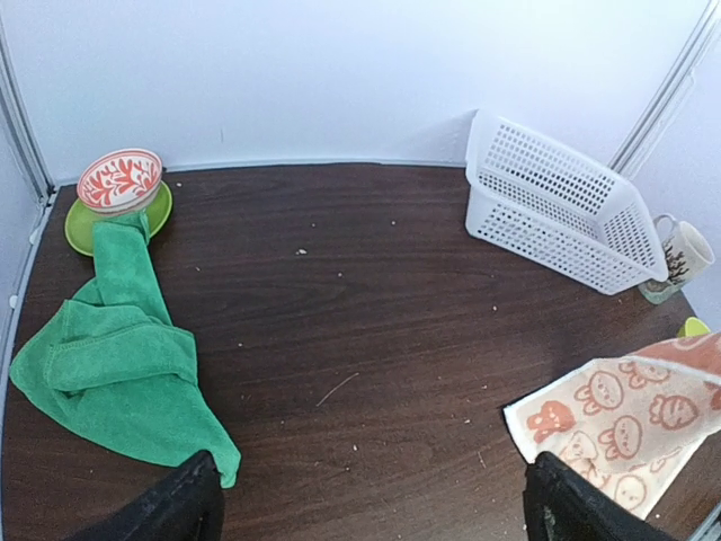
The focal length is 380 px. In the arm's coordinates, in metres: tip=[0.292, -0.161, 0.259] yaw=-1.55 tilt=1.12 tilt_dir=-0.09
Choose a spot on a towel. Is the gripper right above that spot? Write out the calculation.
Towel: pixel (108, 369)
Going straight down, the gripper lands at: (312, 519)
Gap right in the image ≈ -0.197 m
Gap up in the image ≈ 0.095 m
Image right, in the arm's axes = (cos(yaw), sin(yaw)) = (cos(-1.55), sin(-1.55)) = (0.021, -1.000)
Image up, in the arm's axes = (-sin(yaw), cos(yaw)) = (1.000, 0.021)
Move = gap right * image right + gap up * image up = -0.197 * (0.021, -1.000) + 0.095 * (1.000, 0.021) = (0.091, 0.199) m
Target = tip + move = (0.292, -0.161) + (0.091, 0.199) = (0.383, 0.038) m
Length of the move = sqrt(0.091^2 + 0.199^2) = 0.219 m
Lined up (within 0.02 m)? 0.219 >= 0.02, so no
